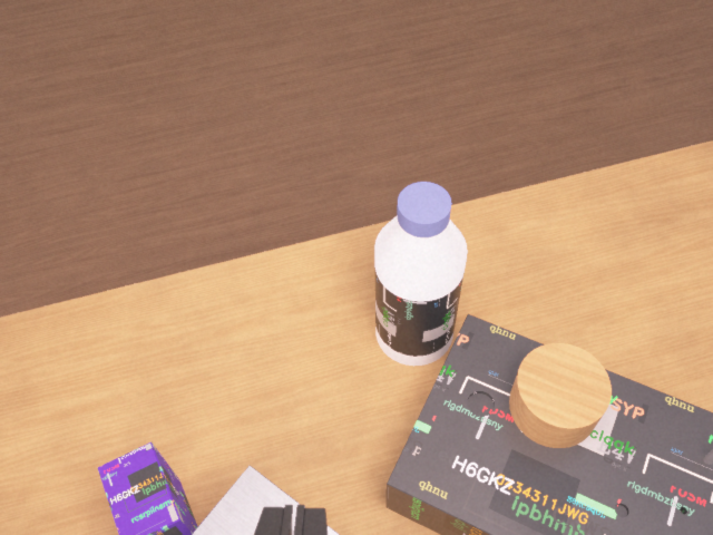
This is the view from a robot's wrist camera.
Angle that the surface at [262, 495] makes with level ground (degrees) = 0
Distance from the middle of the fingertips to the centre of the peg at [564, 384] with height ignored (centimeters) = 18.2
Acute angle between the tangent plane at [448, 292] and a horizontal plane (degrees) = 90
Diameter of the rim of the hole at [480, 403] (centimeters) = 1.7
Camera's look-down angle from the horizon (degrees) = 57
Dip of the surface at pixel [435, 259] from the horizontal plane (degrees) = 63
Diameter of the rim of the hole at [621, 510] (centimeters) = 0.8
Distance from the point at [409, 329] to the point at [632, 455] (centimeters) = 15.2
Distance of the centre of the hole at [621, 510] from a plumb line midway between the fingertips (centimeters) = 17.0
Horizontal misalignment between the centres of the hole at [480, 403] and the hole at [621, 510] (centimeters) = 9.7
